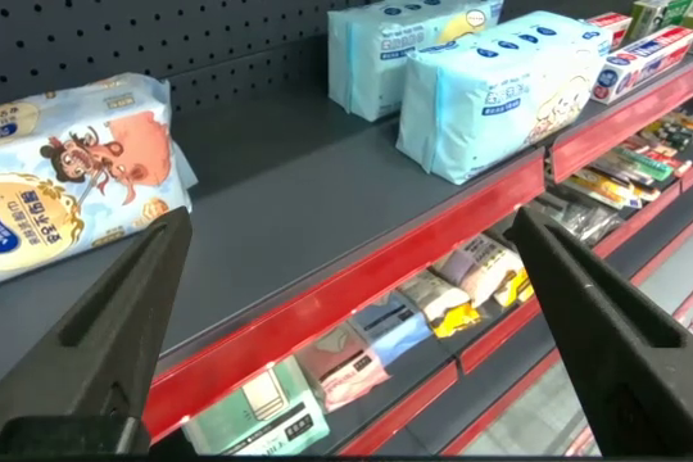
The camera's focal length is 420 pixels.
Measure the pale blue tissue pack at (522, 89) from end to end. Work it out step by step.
True size ~ 21.2 cm
Edges: (401, 130), (602, 62)
Size in pixels = sqrt((602 - 401)**2 + (130 - 62)**2) = 212 px
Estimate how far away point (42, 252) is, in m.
0.318
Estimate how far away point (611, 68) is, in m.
0.504
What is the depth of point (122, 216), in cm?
33.7
